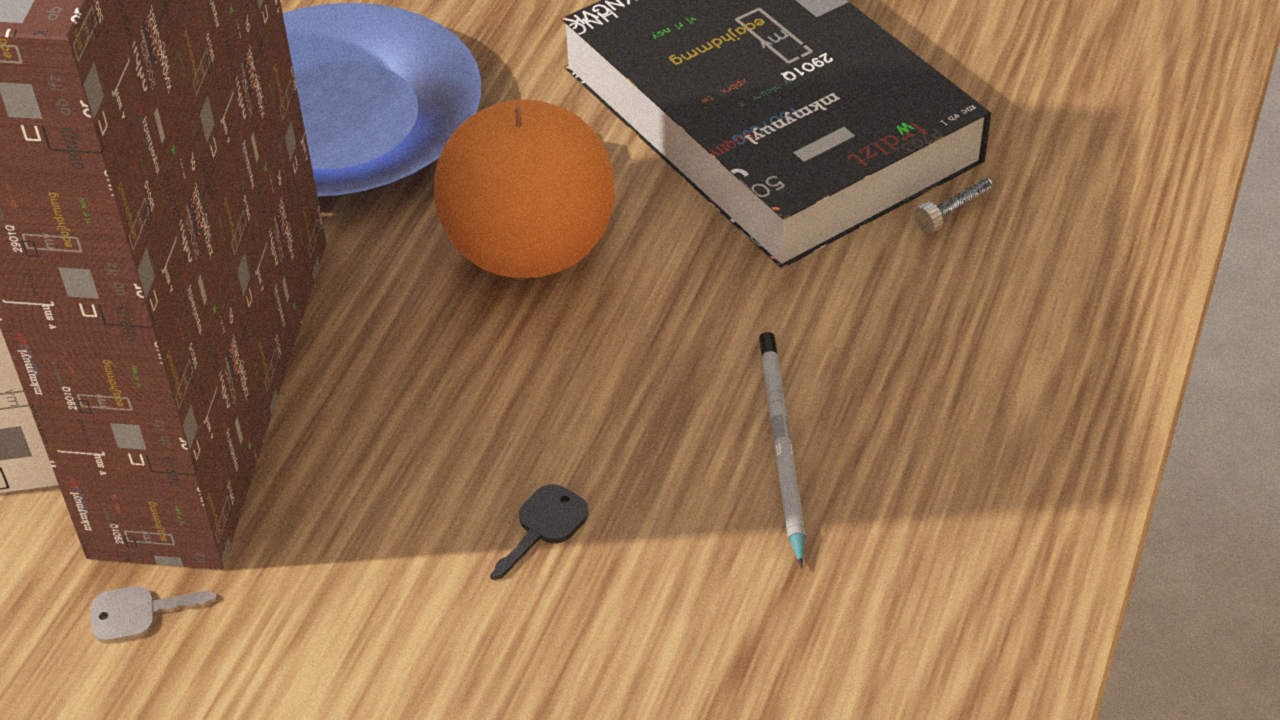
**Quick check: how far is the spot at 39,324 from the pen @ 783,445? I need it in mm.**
Approx. 310 mm

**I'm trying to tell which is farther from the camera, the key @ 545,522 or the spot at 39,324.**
The key @ 545,522

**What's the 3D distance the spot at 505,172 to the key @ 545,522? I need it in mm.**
Approx. 158 mm

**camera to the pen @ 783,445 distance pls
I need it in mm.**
Approx. 854 mm

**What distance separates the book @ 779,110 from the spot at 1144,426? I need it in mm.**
Approx. 233 mm

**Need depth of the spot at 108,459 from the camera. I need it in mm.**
Approx. 779 mm

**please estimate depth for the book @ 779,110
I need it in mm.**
Approx. 964 mm

